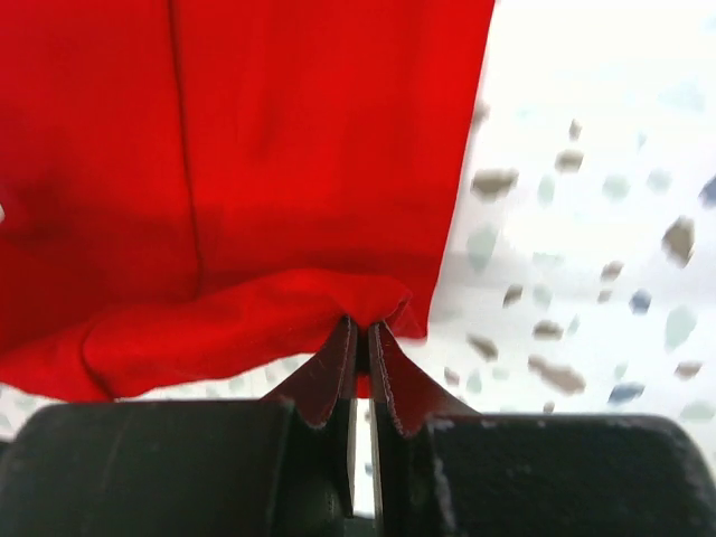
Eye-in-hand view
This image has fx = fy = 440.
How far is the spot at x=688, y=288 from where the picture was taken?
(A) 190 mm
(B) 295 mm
A
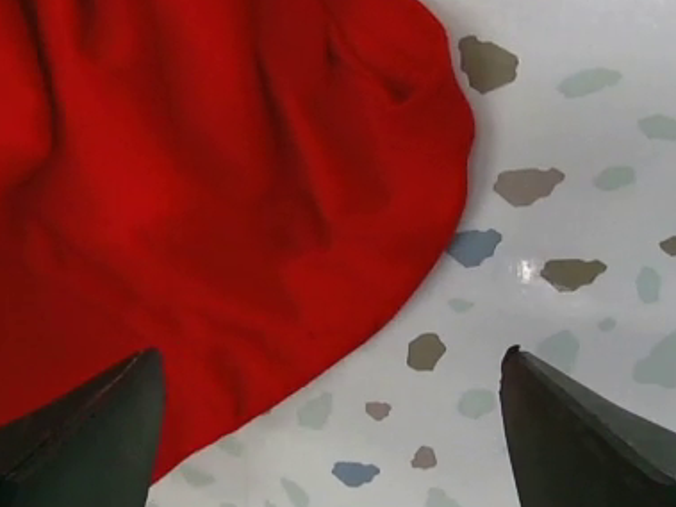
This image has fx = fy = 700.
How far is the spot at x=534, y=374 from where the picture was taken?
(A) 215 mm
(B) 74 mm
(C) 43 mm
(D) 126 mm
D
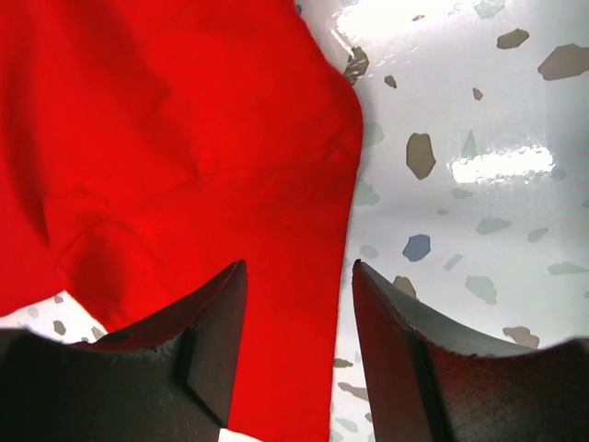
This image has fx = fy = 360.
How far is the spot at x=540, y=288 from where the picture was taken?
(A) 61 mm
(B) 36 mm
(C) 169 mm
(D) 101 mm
C
